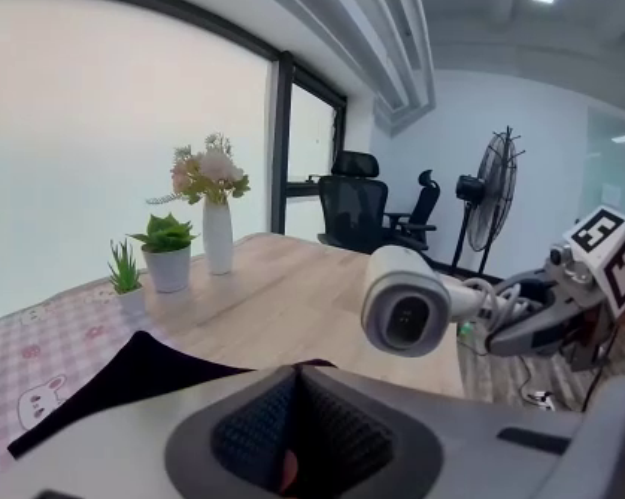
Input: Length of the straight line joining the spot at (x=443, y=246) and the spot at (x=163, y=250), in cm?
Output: 292.7 cm.
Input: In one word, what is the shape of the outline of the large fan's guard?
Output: Round
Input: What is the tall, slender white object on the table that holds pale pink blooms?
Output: A flower vase
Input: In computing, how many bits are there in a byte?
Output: Eight bits
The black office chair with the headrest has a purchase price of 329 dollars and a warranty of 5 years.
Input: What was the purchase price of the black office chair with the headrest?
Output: 329 dollars
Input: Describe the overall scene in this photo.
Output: A light wooden table stands beside large frosted windows, with potted plants, a vase of flowers and a pink checked cloth on it. Black office chairs and a large standing fan are in the background near a white wall. Parts of a grey gripper and a white device with cables appear in the foreground.
